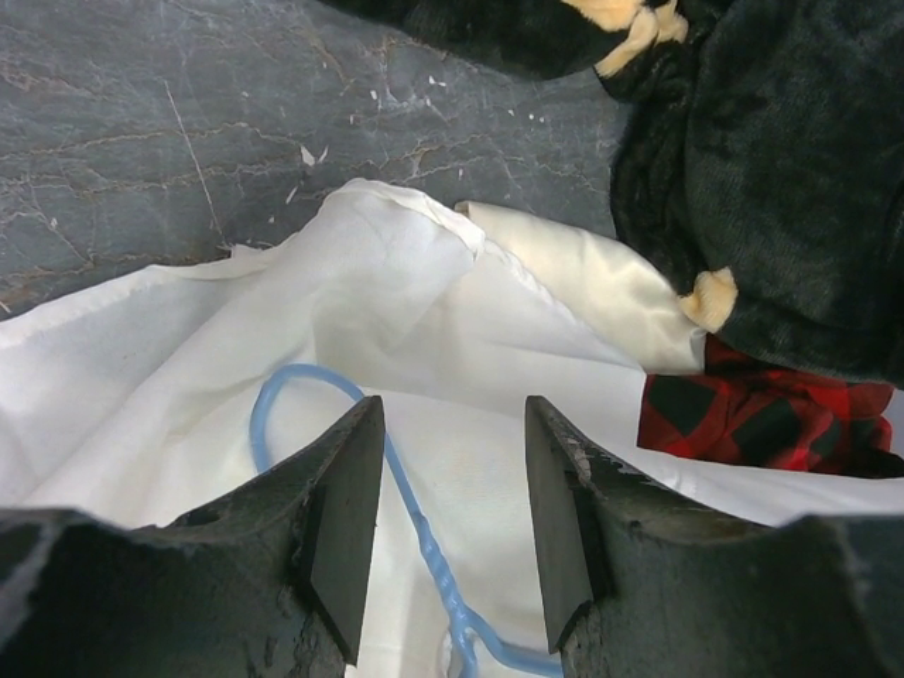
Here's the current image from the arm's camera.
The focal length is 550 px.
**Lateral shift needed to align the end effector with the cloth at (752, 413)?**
That's 17.1 cm right.

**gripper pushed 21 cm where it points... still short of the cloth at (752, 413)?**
no

